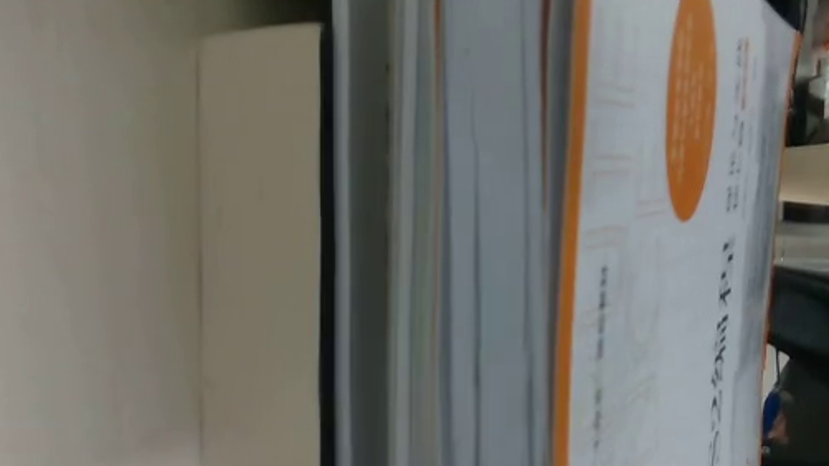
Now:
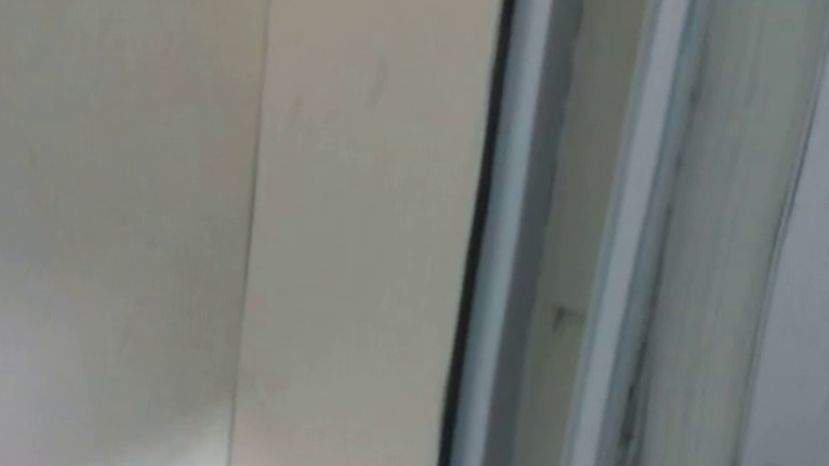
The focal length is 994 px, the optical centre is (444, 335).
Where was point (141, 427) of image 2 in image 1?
[140, 423]
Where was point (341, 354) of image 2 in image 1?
[266, 372]
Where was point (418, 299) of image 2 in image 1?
[306, 331]
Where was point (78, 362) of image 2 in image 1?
[95, 379]
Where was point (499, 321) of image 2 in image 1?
[354, 338]
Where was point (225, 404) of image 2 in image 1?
[199, 413]
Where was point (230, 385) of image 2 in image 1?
[201, 401]
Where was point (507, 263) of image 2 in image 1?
[354, 301]
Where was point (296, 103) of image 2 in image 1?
[225, 220]
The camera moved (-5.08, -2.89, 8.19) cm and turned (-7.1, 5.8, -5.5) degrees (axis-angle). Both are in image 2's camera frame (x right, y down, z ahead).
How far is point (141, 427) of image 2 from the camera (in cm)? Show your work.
Same point in image 1: (140, 423)
Lens distortion: small
With the camera's turn undone = (140, 423) rotated by (7.1, -5.8, 5.5) degrees = (25, 265)
Parallax in y = 265 - 427 = -162 px
Pixels from centre = 265 - 335 = -70 px
Depth = (focal length * move down - pixels from centre * move ahead) / parallax = (994 * (-2.89) - (-70) * 8.19) / (-162) = (-2872.66 - (-573.3)) / (-162) = -2299.36 / (-162) = 14.2 cm
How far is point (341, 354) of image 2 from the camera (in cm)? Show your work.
Same point in image 1: (266, 372)
Lens distortion: small
With the camera's turn undone = (266, 372) rotated by (7.1, -5.8, 5.5) degrees = (162, 225)
Parallax in x = 162 - 341 = -179 px
Pixels from centre = 162 - 444 = -282 px
Depth = (focal length * move right - pixels from centre * move ahead) / parallax = (994 * (-5.08) - (-282) * 8.19) / (-179) = (-5049.52 - (-2309.58)) / (-179) = -2739.94 / (-179) = 15.3 cm
